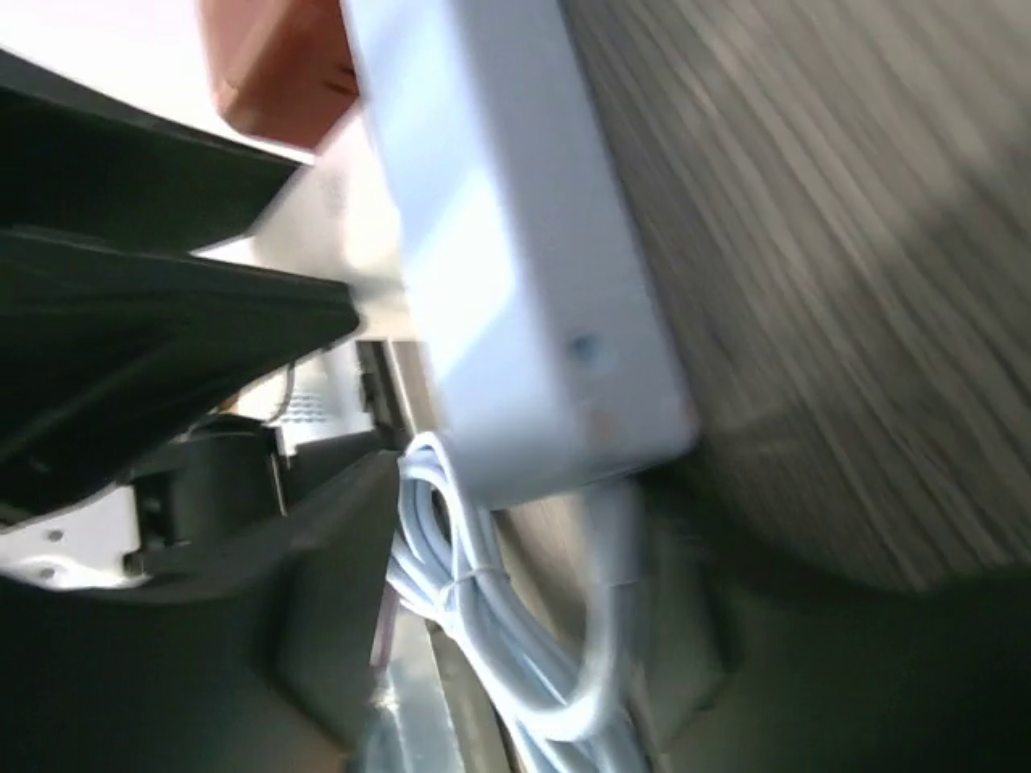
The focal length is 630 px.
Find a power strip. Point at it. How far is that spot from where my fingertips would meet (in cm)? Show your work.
Where the fingertips would meet: pixel (506, 462), depth ≈ 14.9 cm
Power strip: pixel (559, 387), depth ≈ 9.7 cm
Forward = object depth − fingertip depth = 9.7 − 14.9 = -5.2 cm
Right of the fingertips ≈ 0.9 cm
Down from the fingertips ≈ -1.8 cm
Straight-line distance = √(forward² + right² + down²) = √((-5.2)² + 0.9² + (-1.8)²) = 5.6 cm
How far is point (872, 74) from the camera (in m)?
0.075
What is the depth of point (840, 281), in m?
0.084
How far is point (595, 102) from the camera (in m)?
0.129
